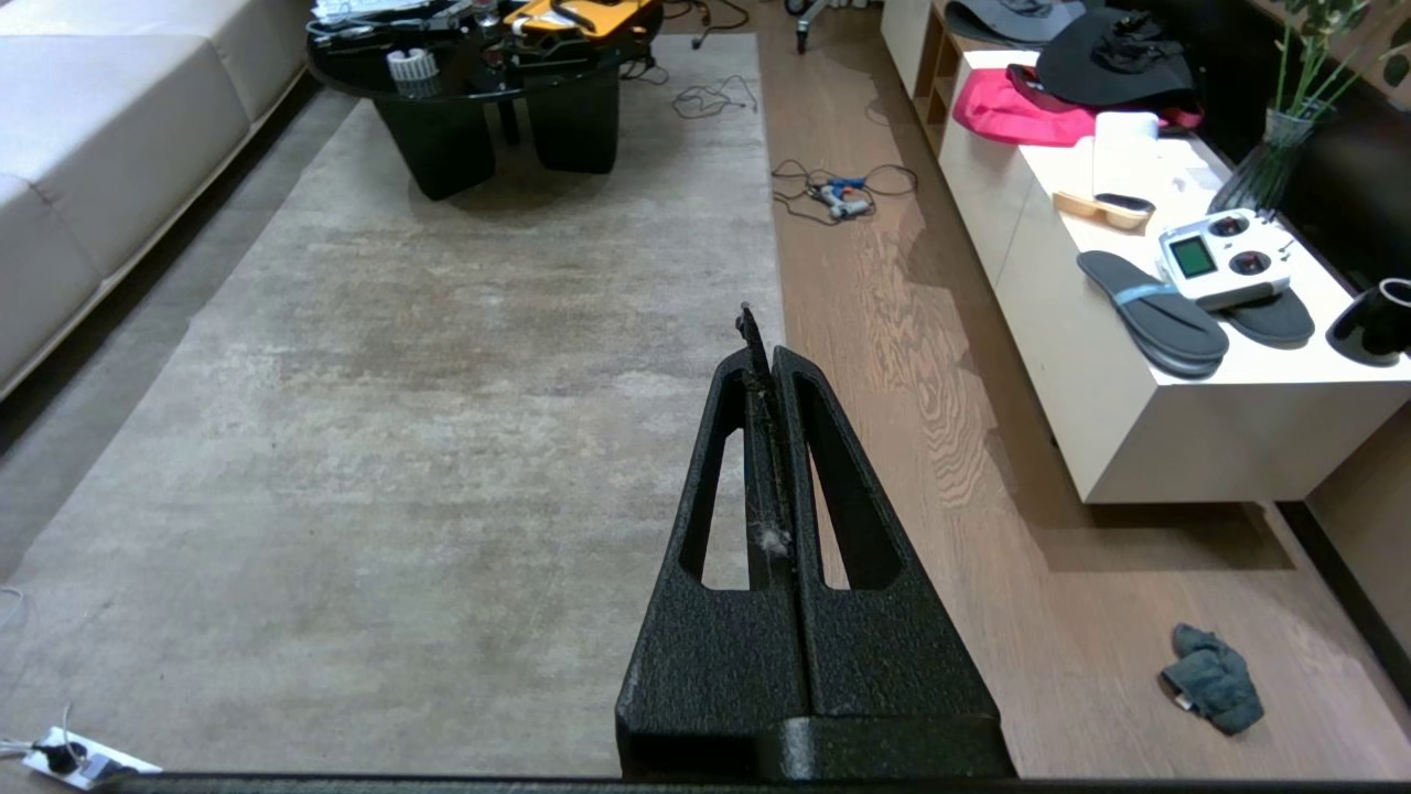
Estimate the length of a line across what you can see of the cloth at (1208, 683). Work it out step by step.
Real span ≈ 11.6 cm
Edges: (1187, 711), (1235, 650)
Span in pixels = √((1235 − 1187)² + (711 − 650)²) = 78 px
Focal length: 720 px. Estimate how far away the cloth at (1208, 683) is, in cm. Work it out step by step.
Distance from the camera = focal length × real span ÷ span in pixels = 720 × 11.6 ÷ 78 = 107.1 cm
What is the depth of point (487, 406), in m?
1.523
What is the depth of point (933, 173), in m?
2.125
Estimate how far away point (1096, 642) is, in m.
1.159
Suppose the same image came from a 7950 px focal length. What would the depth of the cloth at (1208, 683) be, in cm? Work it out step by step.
Distance from the camera = focal length × real span ÷ span in pixels = 7950 × 11.6 ÷ 78 = 1182.3 cm
